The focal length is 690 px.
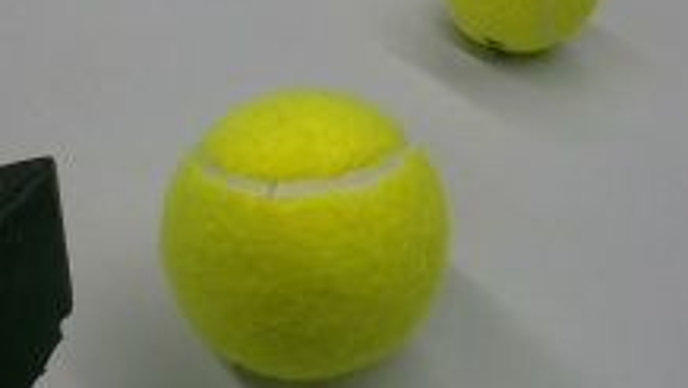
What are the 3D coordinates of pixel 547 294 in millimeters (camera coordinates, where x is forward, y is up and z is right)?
(206, -30, 60)

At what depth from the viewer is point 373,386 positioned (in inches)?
7.03

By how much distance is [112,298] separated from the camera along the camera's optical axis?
18.6 centimetres

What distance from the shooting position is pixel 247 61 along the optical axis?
26.7 centimetres

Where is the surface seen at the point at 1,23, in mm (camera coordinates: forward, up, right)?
(265, 67, -135)

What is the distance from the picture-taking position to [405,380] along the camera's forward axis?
7.13 inches

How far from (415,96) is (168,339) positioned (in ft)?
0.441

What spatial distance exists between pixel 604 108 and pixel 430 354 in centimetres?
14.3

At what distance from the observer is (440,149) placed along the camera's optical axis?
0.245m

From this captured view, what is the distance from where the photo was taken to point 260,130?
0.144m

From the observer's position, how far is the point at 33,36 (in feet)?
0.857

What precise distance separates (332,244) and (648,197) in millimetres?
152

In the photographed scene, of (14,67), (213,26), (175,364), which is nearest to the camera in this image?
(175,364)

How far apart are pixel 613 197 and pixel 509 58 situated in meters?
0.082

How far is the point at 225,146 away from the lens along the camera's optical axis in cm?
14.3

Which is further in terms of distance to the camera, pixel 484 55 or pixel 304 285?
pixel 484 55

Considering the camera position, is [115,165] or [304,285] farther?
[115,165]

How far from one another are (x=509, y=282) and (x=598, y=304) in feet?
0.087

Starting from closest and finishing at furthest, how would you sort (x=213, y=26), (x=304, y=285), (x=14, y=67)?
(x=304, y=285), (x=14, y=67), (x=213, y=26)

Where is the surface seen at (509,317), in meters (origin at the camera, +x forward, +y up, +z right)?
(0.199, -0.035, 0.047)

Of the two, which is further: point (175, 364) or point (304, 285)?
point (175, 364)

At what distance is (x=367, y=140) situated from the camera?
0.476 feet
